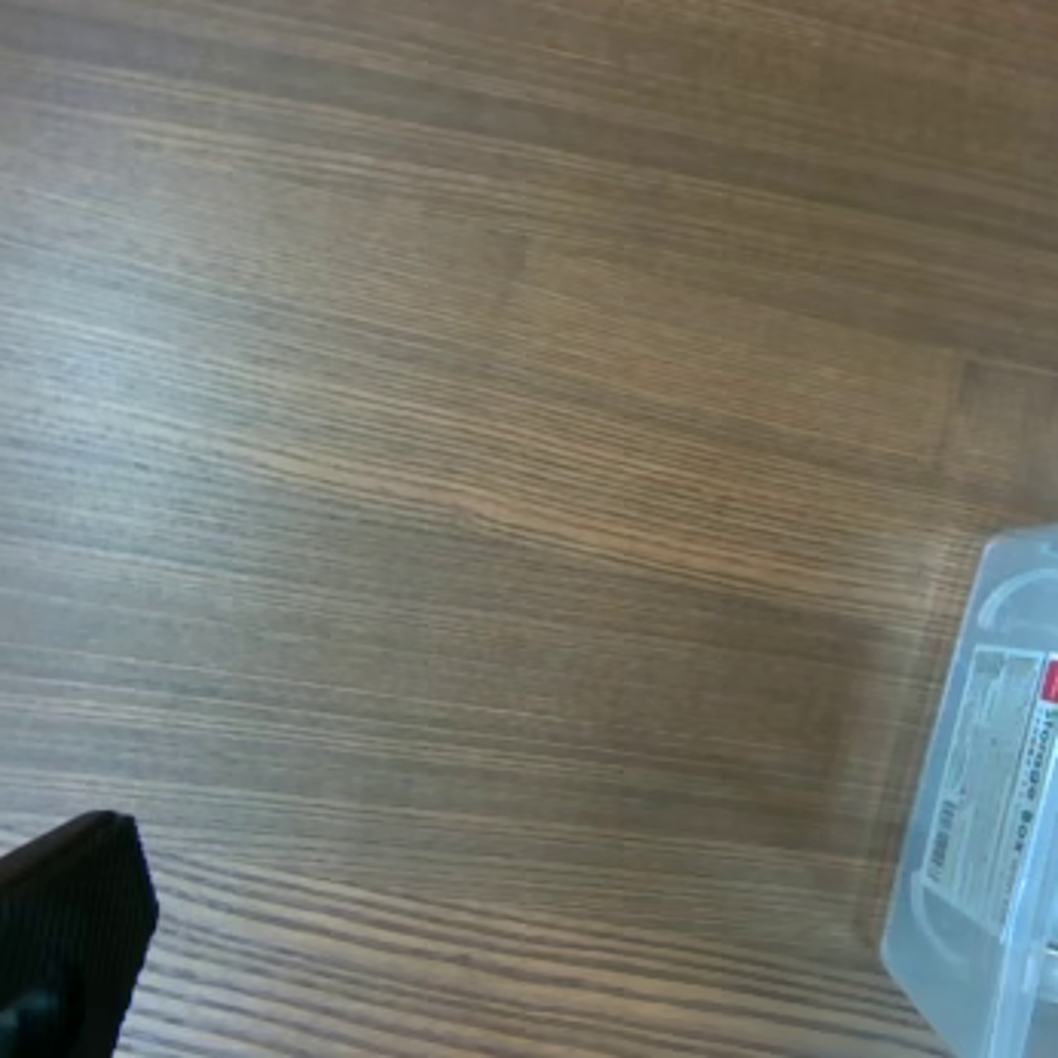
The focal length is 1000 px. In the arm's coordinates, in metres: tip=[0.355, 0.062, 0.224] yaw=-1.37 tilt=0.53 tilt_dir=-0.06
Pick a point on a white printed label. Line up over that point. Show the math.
White printed label: pixel (1013, 686)
Spot straight below the gripper: (513, 648)
Error right in the image ≈ 0.147 m
Error up in the image ≈ -0.008 m
Image right, in the arm's axes = (cos(yaw), sin(yaw)) = (cos(-1.37), sin(-1.37)) = (0.199, -0.980)
Image up, in the arm's axes = (-sin(yaw), cos(yaw)) = (0.980, 0.199)
Move = error right * image right + error up * image up = 0.147 * (0.199, -0.980) + (-0.008) * (0.980, 0.199) = (0.021, -0.146) m
Target = tip + move = (0.355, 0.062) + (0.021, -0.146) = (0.376, -0.084) m
Distance to move = sqrt(0.021^2 + (-0.146)^2) = 0.148 m
Lined up to begin with (within 0.02 m)? 0.148 >= 0.02, so no
